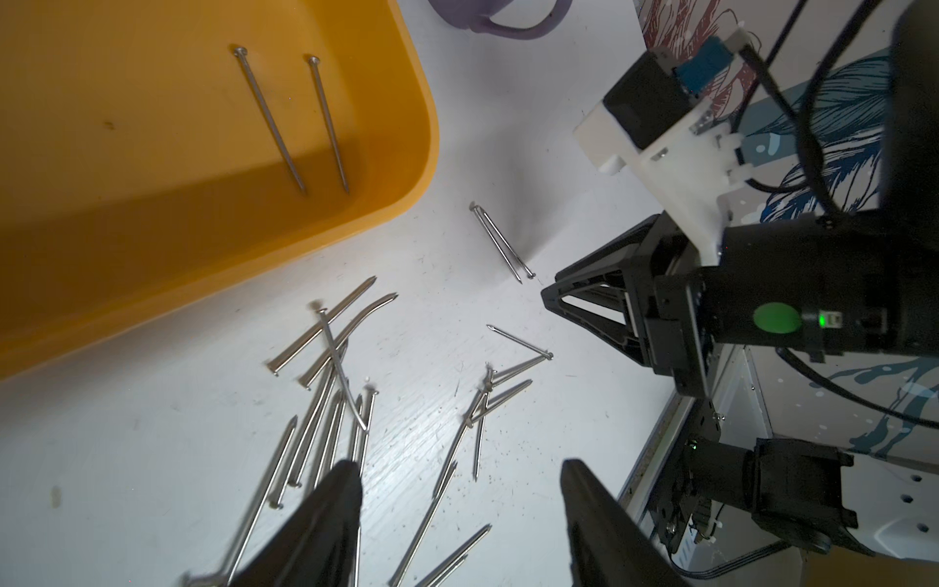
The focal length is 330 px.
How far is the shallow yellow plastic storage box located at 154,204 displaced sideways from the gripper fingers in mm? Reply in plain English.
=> Lining my fingers up with the shallow yellow plastic storage box takes a sideways move of 140 millimeters to the left.
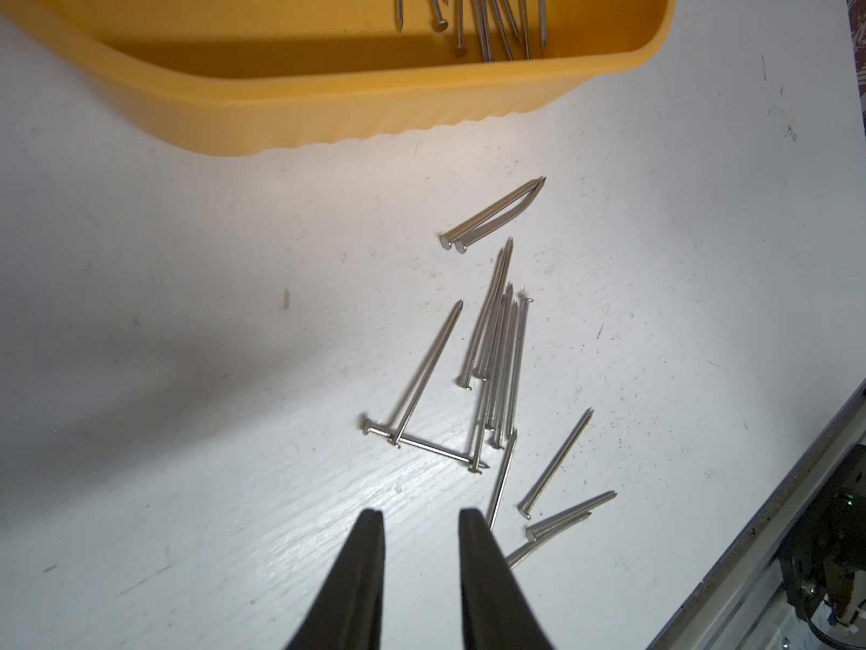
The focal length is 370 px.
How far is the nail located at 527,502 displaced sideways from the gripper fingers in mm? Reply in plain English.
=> Lining my fingers up with the nail located at 527,502 takes a sideways move of 56 millimeters to the right.
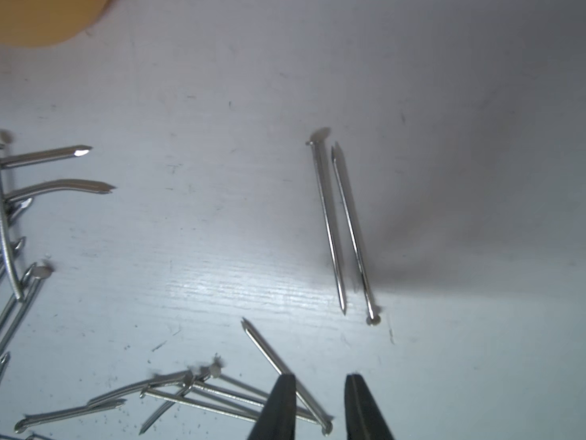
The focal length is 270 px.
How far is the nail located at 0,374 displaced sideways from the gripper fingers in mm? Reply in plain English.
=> Lining my fingers up with the nail located at 0,374 takes a sideways move of 187 millimeters to the left.
